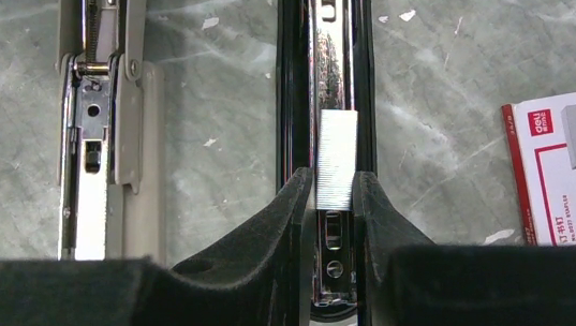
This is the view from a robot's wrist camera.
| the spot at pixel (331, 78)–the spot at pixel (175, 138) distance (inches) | 2.8 |
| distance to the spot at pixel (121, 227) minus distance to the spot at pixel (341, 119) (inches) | 1.1 |
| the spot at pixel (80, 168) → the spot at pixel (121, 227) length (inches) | 1.0 |
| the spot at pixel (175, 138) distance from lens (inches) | 7.7 |
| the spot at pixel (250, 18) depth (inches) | 7.6 |
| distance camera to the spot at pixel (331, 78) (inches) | 6.5 |
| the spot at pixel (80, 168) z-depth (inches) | 6.7 |
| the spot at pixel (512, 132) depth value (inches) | 7.1 |
